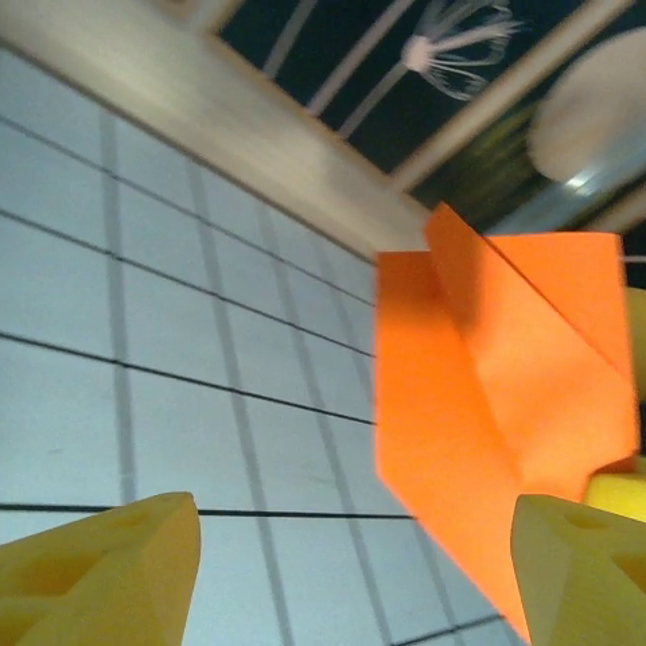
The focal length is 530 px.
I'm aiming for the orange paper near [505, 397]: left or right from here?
The answer is right.
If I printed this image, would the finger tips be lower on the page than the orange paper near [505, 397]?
Yes.
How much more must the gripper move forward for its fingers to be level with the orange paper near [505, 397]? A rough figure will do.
4 in forward.
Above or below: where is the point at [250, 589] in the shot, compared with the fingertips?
In the shot, the point at [250, 589] is below the fingertips.
